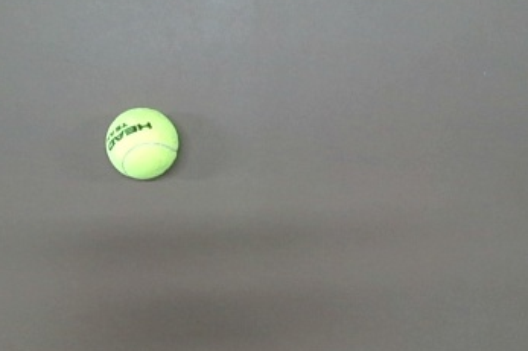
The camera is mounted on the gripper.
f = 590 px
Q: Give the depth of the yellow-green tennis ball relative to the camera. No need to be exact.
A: Around 52 cm.
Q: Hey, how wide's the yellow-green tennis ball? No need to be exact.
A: Around 6 cm.
